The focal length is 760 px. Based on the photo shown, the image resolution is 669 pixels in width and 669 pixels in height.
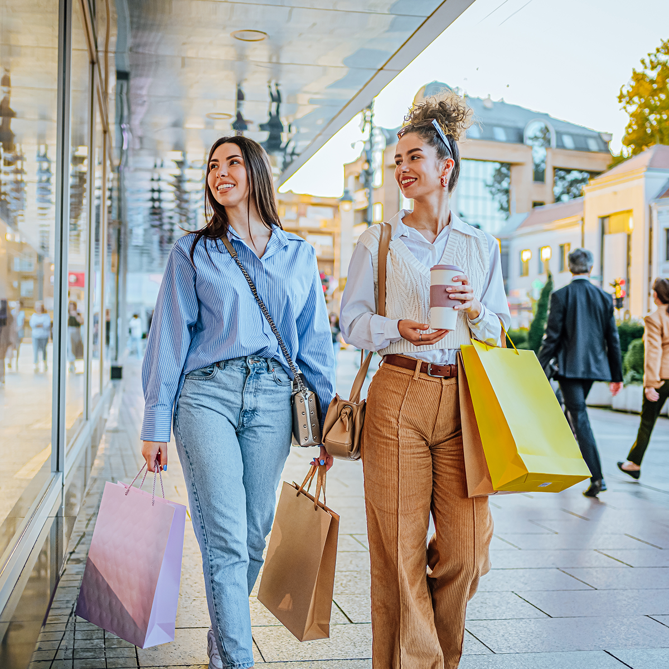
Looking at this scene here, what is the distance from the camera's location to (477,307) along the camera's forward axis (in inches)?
93.4

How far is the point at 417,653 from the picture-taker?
238cm

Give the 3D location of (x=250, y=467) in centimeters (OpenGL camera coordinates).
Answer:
(-29, -46, -262)

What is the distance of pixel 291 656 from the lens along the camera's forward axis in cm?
290

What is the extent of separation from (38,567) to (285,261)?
1.72m

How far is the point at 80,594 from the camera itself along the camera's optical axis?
8.59 feet

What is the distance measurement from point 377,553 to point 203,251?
1174mm

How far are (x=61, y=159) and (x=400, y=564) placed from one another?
3507mm

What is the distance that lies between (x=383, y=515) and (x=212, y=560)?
0.57 meters

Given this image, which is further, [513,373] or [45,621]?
[45,621]

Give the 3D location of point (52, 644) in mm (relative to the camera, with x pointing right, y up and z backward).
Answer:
(-1059, -1164, -2857)

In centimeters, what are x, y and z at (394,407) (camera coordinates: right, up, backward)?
(19, -23, -240)

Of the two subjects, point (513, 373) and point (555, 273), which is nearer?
point (513, 373)

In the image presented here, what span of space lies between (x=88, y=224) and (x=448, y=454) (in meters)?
5.63

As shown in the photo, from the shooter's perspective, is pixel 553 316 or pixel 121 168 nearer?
pixel 553 316

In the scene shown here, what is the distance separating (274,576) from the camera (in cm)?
267

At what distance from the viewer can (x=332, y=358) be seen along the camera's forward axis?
9.44 ft

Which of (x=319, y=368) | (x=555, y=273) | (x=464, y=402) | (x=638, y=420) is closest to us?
(x=464, y=402)

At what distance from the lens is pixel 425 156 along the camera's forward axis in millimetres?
2525

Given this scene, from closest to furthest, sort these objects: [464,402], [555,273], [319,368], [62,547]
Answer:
[464,402]
[319,368]
[62,547]
[555,273]

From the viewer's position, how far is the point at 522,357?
2.46 m

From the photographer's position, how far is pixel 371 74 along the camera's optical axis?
8.55 m

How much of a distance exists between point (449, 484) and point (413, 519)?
0.16 metres
